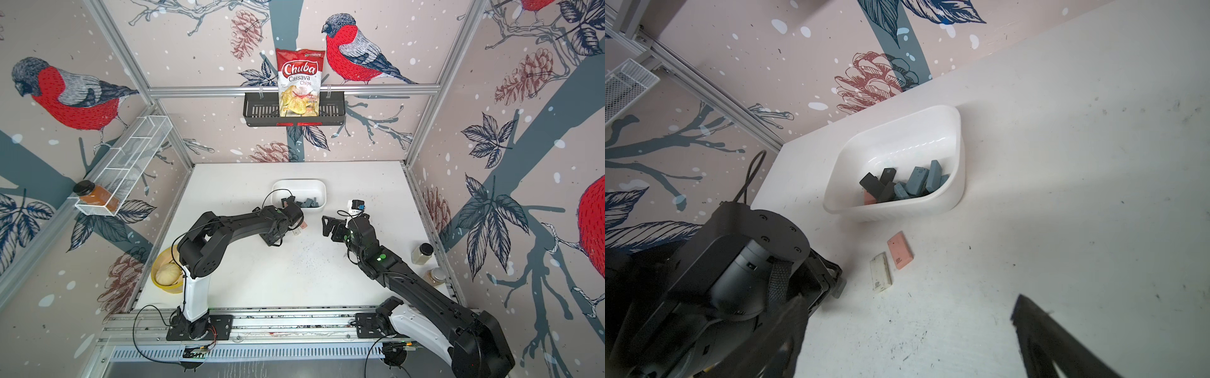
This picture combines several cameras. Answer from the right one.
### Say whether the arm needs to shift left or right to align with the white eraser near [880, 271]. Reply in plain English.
Relative to the gripper, the white eraser near [880, 271] is on the left.

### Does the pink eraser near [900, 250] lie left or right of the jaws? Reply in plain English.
Relative to the end effector, the pink eraser near [900, 250] falls on the left.

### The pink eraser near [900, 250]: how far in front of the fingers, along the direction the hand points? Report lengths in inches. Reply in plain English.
Only counting the approach direction, the pink eraser near [900, 250] is forward of the fingertip plane by 6.8 inches.

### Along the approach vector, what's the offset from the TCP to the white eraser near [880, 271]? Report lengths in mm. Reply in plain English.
In the gripper's forward direction, the gap from the tips to the white eraser near [880, 271] measures 159 millimetres.

